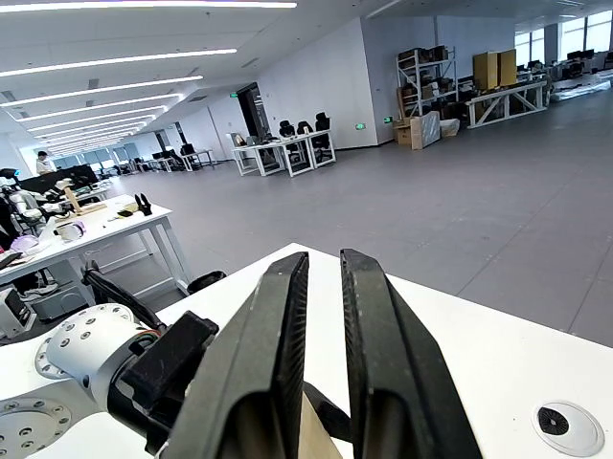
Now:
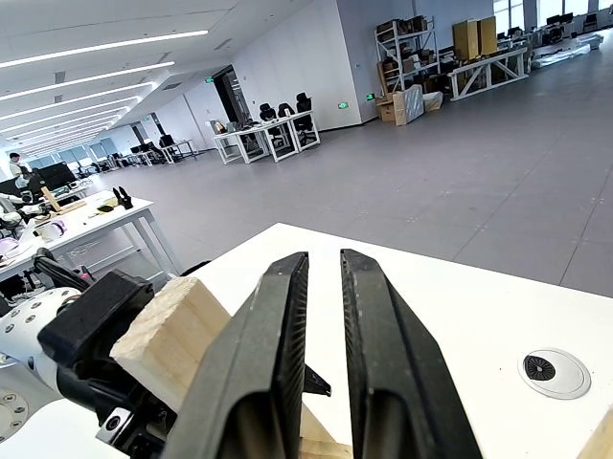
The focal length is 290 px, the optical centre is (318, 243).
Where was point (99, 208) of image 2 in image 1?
[119, 213]
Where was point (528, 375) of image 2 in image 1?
[541, 428]
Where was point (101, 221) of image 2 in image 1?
[120, 225]
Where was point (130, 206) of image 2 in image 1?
[149, 212]
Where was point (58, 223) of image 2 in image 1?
[79, 224]
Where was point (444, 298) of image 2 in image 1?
[459, 339]
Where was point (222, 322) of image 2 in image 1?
hidden
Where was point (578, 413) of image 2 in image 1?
out of view
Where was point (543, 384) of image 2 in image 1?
[556, 439]
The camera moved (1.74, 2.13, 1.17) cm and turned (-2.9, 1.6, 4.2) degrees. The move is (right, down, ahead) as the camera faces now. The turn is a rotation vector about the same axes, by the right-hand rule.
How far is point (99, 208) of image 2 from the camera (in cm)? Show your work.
In image 1: (119, 213)
Lens distortion: small
With the camera's turn undone = (119, 213) rotated by (2.9, -1.6, -4.2) degrees = (103, 213)
Disparity in y = 213 - 208 = 5 px, too small to triangulate
Depth ≈ 170.9 cm
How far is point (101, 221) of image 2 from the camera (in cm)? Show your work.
In image 1: (120, 225)
Lens distortion: small
With the camera's turn undone = (120, 225) rotated by (2.9, -1.6, -4.2) degrees = (106, 225)
Disparity in x = 106 - 101 = 5 px, too small to triangulate
Depth ≈ 154.5 cm
